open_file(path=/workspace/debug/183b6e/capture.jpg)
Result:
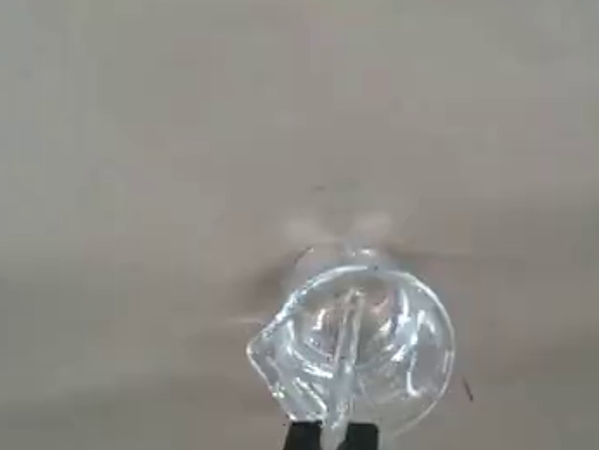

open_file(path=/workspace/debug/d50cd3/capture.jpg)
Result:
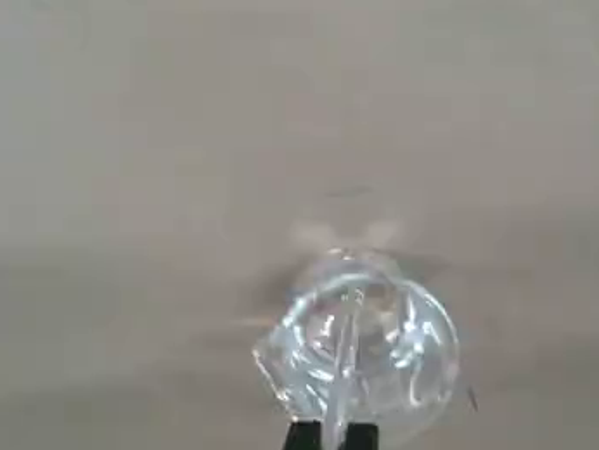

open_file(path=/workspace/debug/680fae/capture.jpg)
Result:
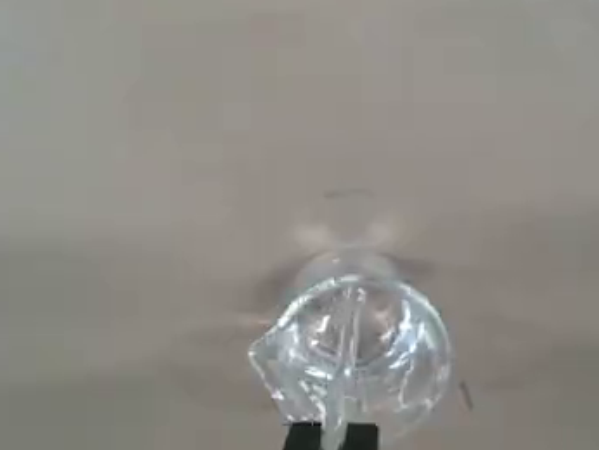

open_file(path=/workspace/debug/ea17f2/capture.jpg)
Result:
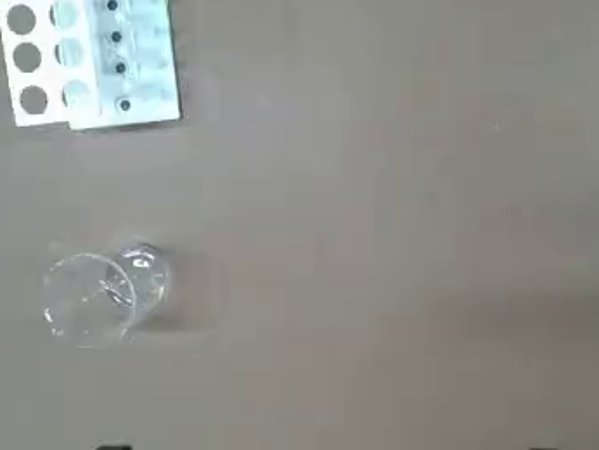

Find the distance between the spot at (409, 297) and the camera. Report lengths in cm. 61.0 cm.
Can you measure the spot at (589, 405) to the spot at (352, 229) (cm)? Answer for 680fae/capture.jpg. 13.5 cm.
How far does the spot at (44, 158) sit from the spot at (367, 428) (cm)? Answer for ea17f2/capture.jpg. 39.5 cm.
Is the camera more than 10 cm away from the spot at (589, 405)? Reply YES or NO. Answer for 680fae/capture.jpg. YES.
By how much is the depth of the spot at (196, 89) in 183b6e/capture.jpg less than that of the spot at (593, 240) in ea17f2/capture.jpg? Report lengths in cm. 31.1 cm.
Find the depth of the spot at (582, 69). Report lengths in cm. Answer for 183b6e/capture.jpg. 26.8 cm.
